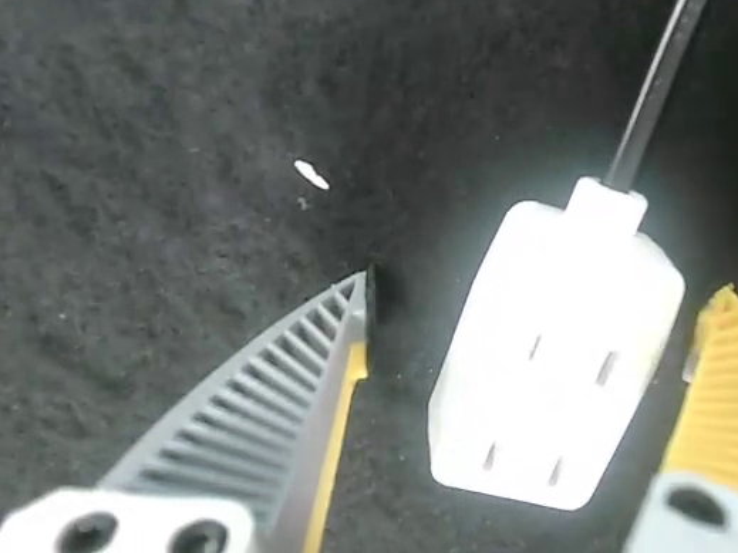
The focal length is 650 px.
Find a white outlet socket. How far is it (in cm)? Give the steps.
Location: (560, 354)
Opposite edges: (501, 497), (614, 190)
Size in the image = sqrt((614 - 501)^2 + (497 - 190)^2) = 327 px
Actual size: about 5.3 cm
Depth = focal length * actual size / size in the image = 650 * 5.3 / 327 = 10.5 cm
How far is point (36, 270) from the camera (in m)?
0.12
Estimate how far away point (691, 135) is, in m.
0.10
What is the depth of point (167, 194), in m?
0.11
